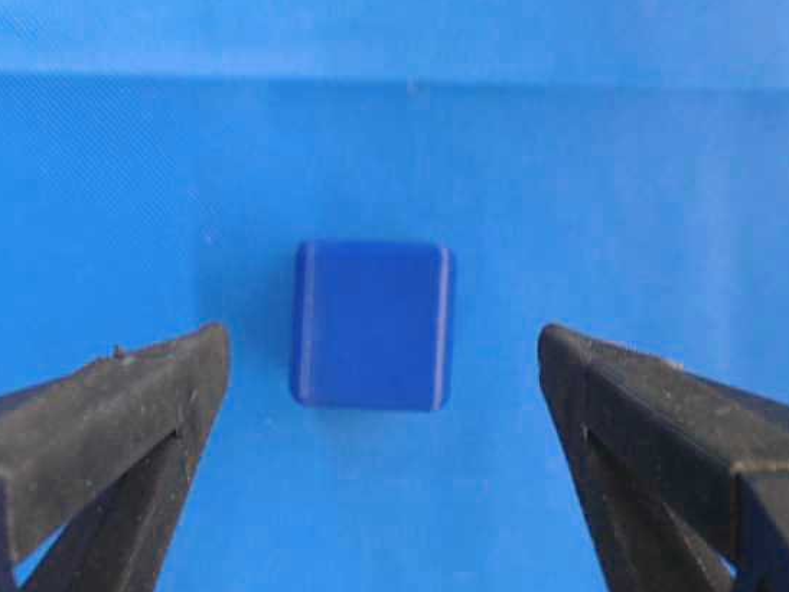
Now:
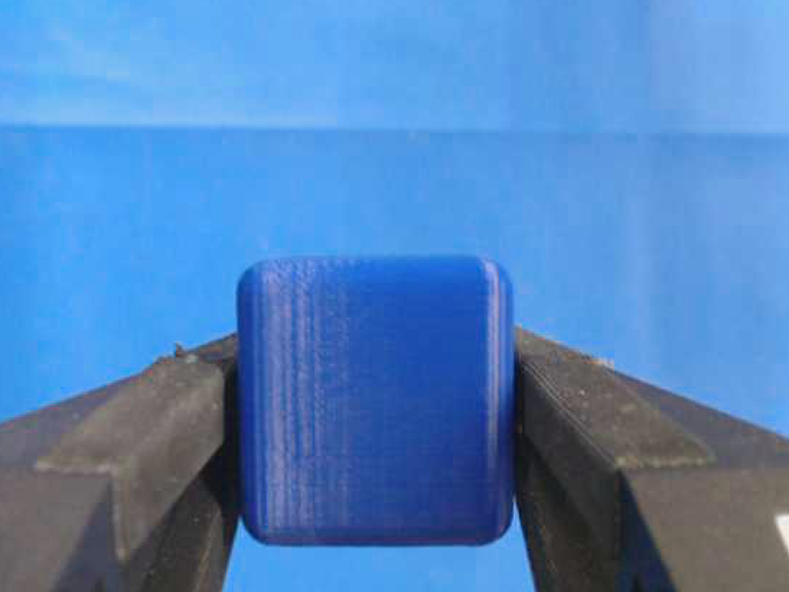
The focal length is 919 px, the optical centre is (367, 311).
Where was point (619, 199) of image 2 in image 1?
[689, 179]
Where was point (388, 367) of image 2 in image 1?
moved
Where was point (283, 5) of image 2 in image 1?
out of view
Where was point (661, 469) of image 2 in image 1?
on the gripper
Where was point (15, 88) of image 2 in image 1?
out of view
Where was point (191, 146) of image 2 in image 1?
[104, 101]
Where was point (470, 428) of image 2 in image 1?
moved
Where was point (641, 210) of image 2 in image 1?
[718, 193]
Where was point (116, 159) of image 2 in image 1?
[1, 118]
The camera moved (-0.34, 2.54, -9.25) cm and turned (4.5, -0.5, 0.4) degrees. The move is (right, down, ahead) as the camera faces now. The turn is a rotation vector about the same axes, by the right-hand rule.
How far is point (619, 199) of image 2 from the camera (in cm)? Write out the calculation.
Match in image 1: (689, 179)
Lens distortion: small
With the camera's turn undone = (689, 179) rotated by (-4.5, 0.5, -0.4) degrees = (695, 249)
Disparity in x = 695 - 619 = 76 px
Pixels from centre = 695 - 367 = 328 px
Depth = (focal length * move right - pixels from centre * move ahead) / disparity = (919 * (-0.34) - 328 * (-9.25)) / 76 = (-312.46 - (-3034)) / 76 = 2721.54 / 76 = 35.8 cm
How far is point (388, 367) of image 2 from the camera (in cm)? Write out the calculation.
Match in image 1: it moved, so can't triangulate
Estimated depth ≈ 12.6 cm
